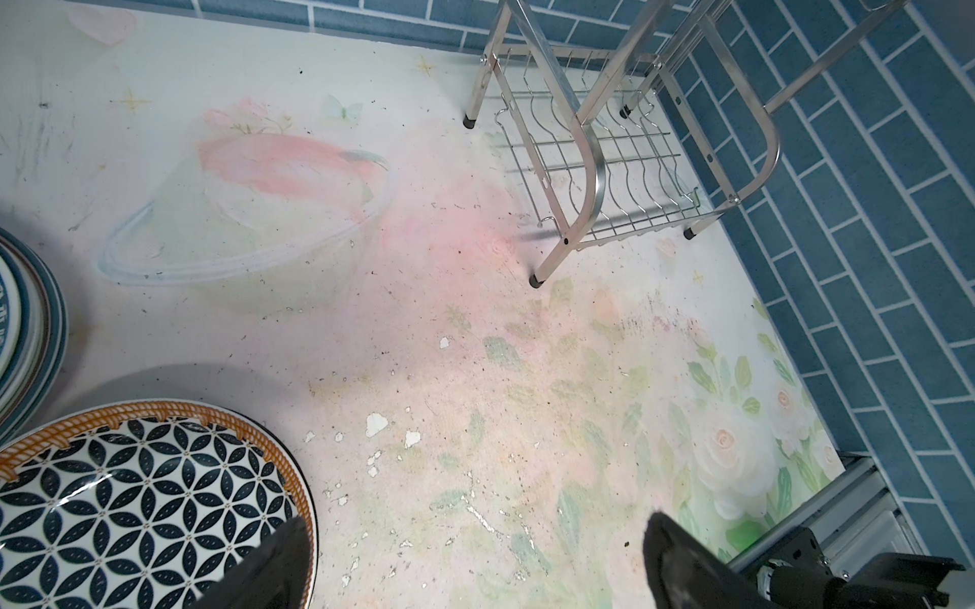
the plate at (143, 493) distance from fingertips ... 0.270 metres
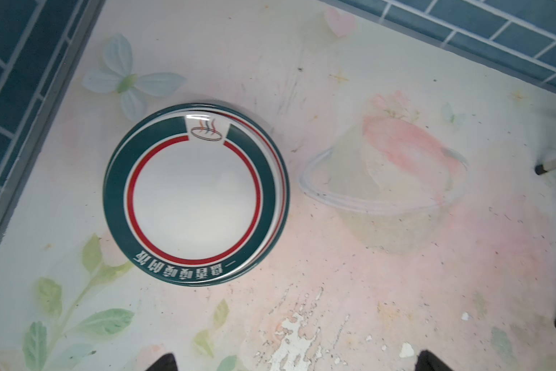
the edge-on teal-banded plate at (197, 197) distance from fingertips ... 0.243 metres
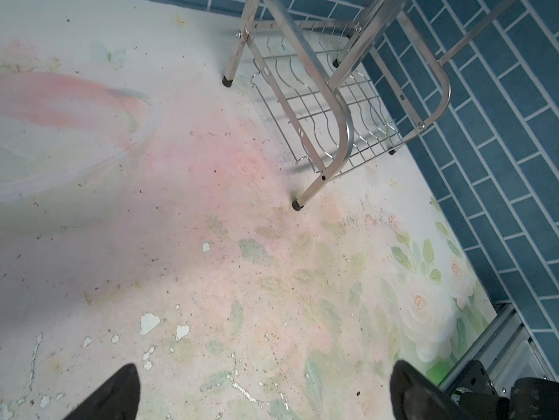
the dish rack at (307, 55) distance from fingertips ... 0.295 metres
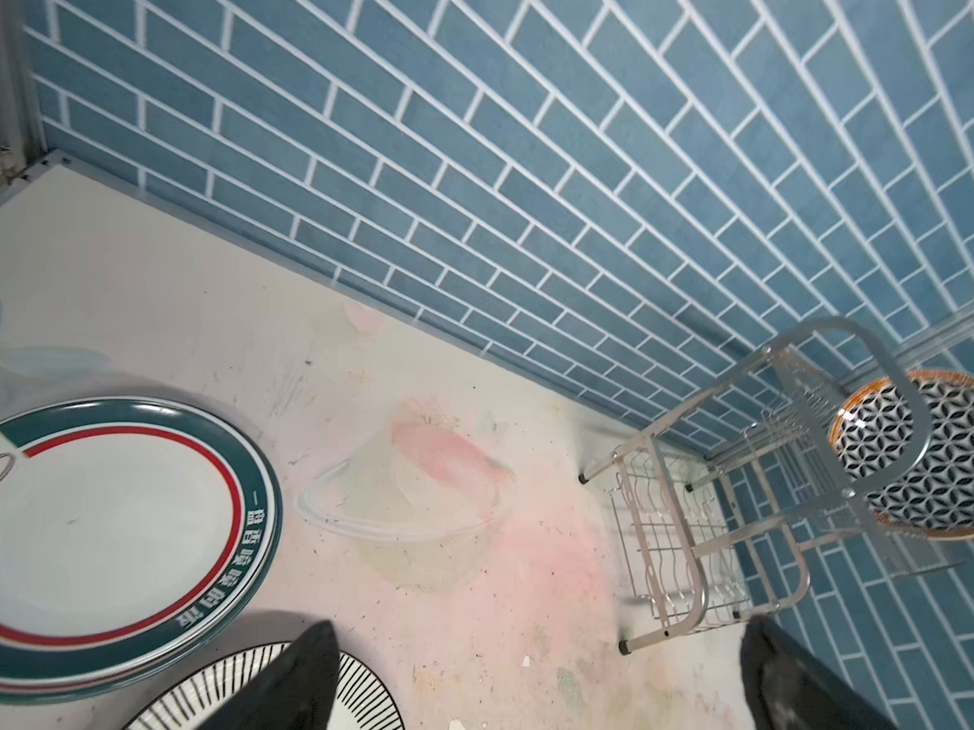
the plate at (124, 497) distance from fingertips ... 0.357 metres
